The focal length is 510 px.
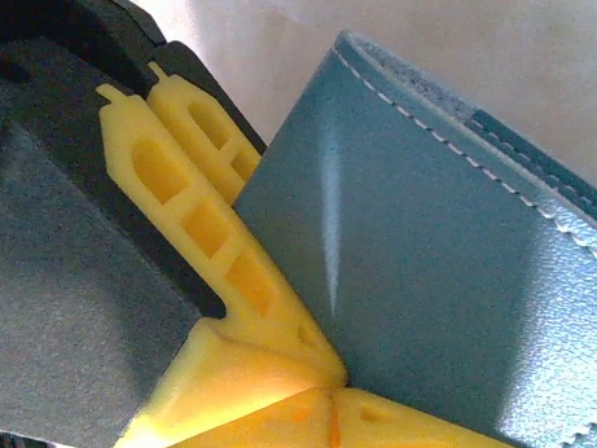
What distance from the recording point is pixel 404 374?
7.8 centimetres

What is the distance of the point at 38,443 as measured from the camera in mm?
324

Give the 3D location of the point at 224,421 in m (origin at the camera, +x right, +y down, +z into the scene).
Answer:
(-0.012, 0.032, 0.084)

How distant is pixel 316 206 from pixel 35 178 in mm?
38

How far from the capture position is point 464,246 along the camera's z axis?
0.068m

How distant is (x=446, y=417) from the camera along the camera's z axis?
7.5 cm

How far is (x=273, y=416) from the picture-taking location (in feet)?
0.255

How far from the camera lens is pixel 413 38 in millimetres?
114

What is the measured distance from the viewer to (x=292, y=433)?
0.239 feet

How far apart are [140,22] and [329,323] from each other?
0.069 metres

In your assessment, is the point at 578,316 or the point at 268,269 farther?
the point at 268,269

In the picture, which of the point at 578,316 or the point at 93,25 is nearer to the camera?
the point at 578,316

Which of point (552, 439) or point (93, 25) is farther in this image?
point (93, 25)

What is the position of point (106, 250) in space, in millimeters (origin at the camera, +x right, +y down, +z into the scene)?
(-25, 4, 69)

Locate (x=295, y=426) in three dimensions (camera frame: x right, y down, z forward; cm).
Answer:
(0.0, 3.0, 7.4)

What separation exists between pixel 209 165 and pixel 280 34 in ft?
0.240

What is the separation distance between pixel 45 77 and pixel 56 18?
22 millimetres

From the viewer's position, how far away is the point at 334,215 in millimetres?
77

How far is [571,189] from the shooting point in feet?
0.252

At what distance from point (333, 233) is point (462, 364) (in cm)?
2.7
